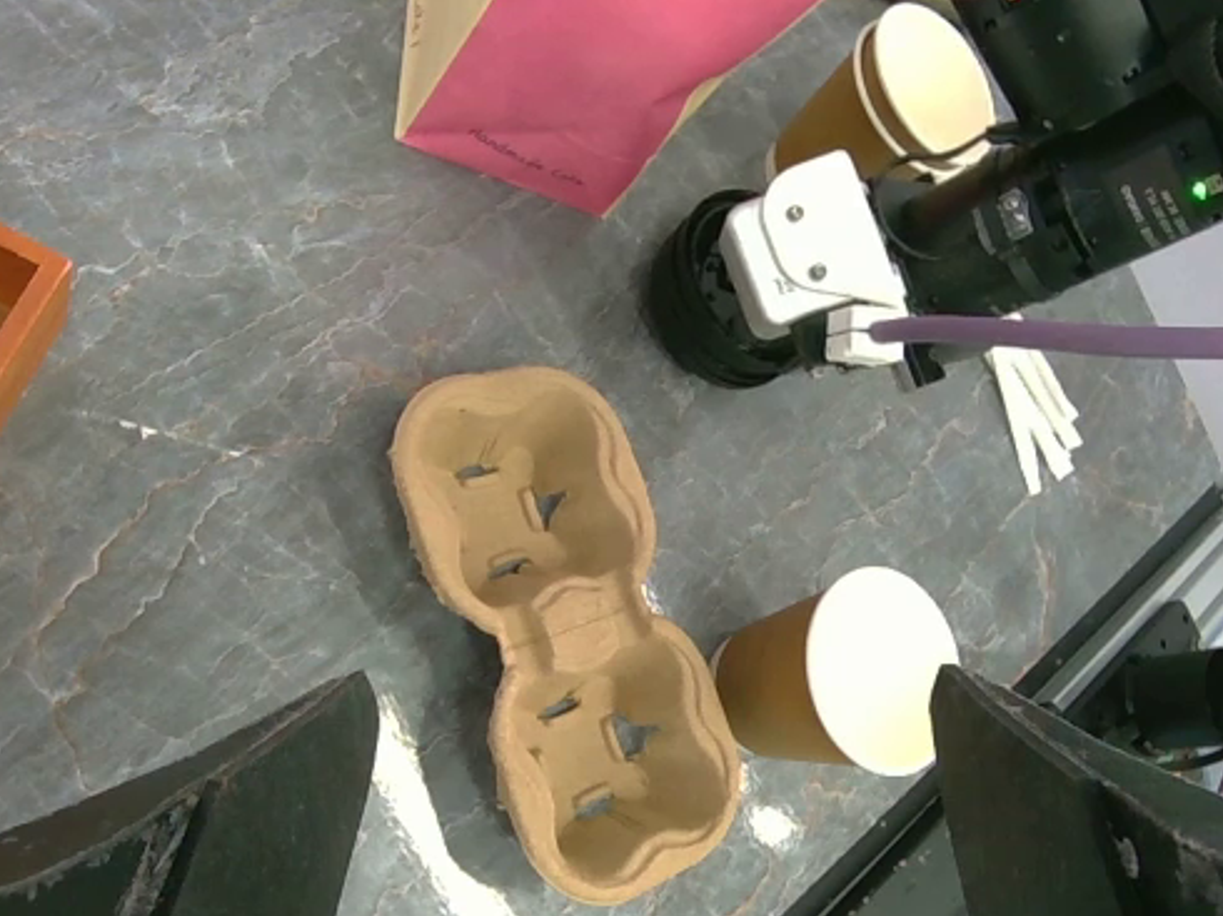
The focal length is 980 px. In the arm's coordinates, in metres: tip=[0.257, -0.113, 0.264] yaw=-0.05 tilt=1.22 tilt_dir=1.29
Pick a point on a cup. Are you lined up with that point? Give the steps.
Cup: at (827, 680)
Where the gripper would land if lowered straight down: (297, 785)
Gap right in the image: about 0.184 m
Gap up in the image: about 0.041 m
Image right, in the arm's axes = (cos(yaw), sin(yaw)) = (cos(-0.05), sin(-0.05)) = (0.999, -0.050)
Image up, in the arm's axes = (-sin(yaw), cos(yaw)) = (0.050, 0.999)
Move = gap right * image right + gap up * image up = 0.184 * (0.999, -0.050) + 0.041 * (0.050, 0.999) = (0.186, 0.032) m
Goal = tip + move = (0.257, -0.113) + (0.186, 0.032) = (0.443, -0.081) m
Length of the move = sqrt(0.186^2 + 0.032^2) = 0.189 m
Lined up (within 0.02 m)? 0.189 >= 0.02, so no
